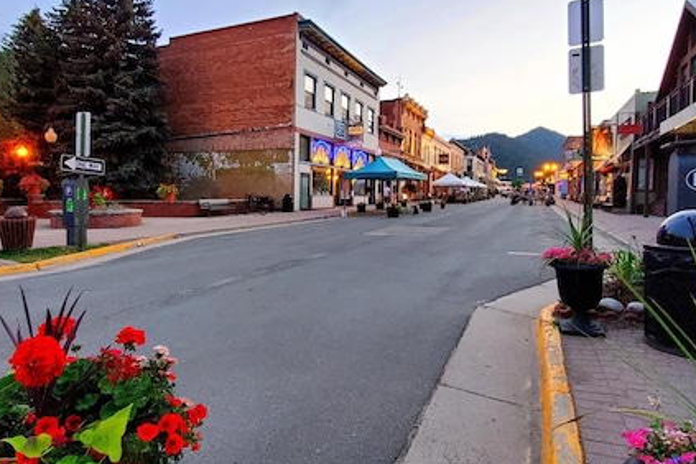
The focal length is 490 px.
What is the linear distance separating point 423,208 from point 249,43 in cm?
1434

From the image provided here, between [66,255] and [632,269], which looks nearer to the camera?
[632,269]

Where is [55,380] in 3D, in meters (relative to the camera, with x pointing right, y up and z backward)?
(-1.02, -0.52, -1.69)

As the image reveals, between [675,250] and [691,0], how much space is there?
20202mm

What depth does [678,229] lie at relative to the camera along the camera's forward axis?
447 centimetres

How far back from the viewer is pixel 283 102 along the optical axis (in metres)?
26.9

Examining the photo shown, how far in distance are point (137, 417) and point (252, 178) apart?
26717 millimetres

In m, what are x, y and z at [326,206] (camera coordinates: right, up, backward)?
(-1.35, 1.56, -30.83)

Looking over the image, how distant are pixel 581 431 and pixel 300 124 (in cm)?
2563

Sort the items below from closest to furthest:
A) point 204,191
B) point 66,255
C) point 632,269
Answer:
point 632,269
point 66,255
point 204,191

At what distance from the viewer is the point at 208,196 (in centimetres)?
2879

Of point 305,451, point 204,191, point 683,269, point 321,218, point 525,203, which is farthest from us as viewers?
point 525,203

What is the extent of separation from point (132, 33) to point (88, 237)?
56.5 ft

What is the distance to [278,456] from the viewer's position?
289 cm

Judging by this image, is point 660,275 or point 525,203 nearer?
point 660,275

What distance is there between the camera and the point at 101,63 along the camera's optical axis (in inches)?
1021

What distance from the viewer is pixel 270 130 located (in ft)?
89.2

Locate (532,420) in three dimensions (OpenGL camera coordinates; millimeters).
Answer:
(1293, -1325, -3411)

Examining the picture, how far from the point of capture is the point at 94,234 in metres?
14.4

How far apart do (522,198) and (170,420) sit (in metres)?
57.1

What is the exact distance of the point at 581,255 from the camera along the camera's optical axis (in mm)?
5176

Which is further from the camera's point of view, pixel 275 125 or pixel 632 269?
pixel 275 125

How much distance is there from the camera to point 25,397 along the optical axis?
1.66 meters
